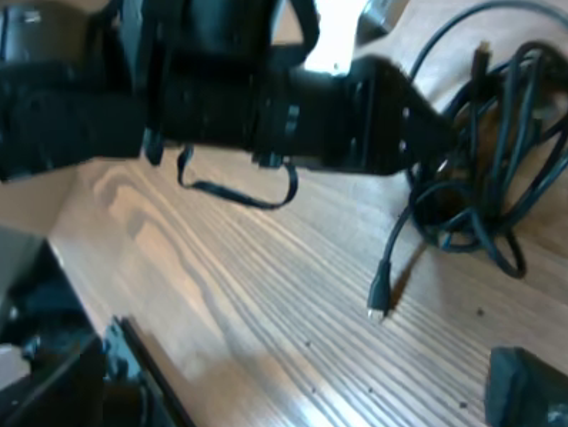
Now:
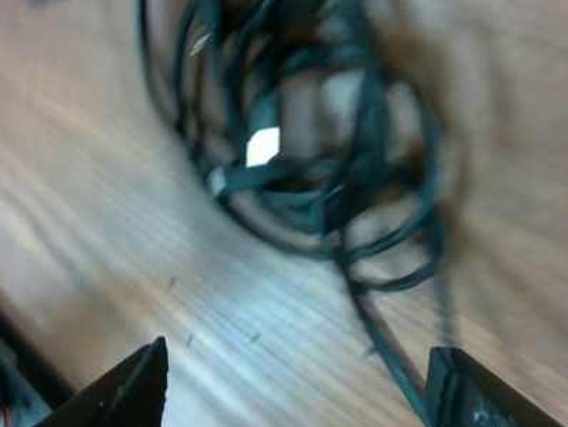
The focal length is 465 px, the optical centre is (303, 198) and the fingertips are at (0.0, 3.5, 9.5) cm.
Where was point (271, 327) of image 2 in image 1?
[383, 384]
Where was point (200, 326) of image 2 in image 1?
[323, 381]
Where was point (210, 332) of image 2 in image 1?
[330, 386]
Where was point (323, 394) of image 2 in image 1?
out of view
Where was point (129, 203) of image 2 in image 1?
[285, 283]
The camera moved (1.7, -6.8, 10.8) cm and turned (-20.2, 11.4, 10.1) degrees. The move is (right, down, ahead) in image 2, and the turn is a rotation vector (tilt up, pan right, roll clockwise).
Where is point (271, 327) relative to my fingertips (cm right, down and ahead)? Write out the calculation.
Match in image 1: (383, 384)
Lens distortion: small
With the camera's turn undone = (383, 384) rotated by (20.2, -11.4, -10.1) degrees = (302, 202)
Parallax in y = 202 − 327 = -125 px
Pixels from centre = 202 − 198 = 4 px
Depth = (focal length × move down − pixels from centre × move ahead) ÷ parallax = (465 × (-6.8) − 4 × 10.8) ÷ (-125) = (-3162 − 43.2) ÷ (-125) = -3205.2 ÷ (-125) = 25.6 cm
Right of the camera = (x − centre x) × depth ÷ focal length = (271 − 303) × 25.6 ÷ 465 = -1.8 cm
Down from the camera = (y − centre y) × depth ÷ focal length = (327 − 198) × 25.6 ÷ 465 = 7.1 cm
From the fingertips = (right, down, depth) − fingertips = (-1.8, 7.1, 25.6) − (0.0, 3.5, 9.5) = (-1.8, 3.6, 16.1) cm
Between the fingers? no
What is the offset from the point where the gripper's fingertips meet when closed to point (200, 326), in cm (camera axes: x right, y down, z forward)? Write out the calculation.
Match in image 1: (323, 381)
Lens distortion: small
With the camera's turn undone = (323, 381) rotated by (20.2, -11.4, -10.1) degrees = (247, 211)
Parallax in y = 211 − 326 = -115 px
Pixels from centre = 211 − 198 = 13 px
Depth = (focal length × move down − pixels from centre × move ahead) ÷ parallax = (465 × (-6.8) − 13 × 10.8) ÷ (-115) = (-3162 − 140.4) ÷ (-115) = -3302.4 ÷ (-115) = 28.7 cm
Right of the camera = (x − centre x) × depth ÷ focal length = (200 − 303) × 28.7 ÷ 465 = -6.4 cm
Down from the camera = (y − centre y) × depth ÷ focal length = (326 − 198) × 28.7 ÷ 465 = 7.9 cm
From the fingertips = (right, down, depth) − fingertips = (-6.4, 7.9, 28.7) − (0.0, 3.5, 9.5) = (-6.4, 4.4, 19.2) cm
Between the fingers? no
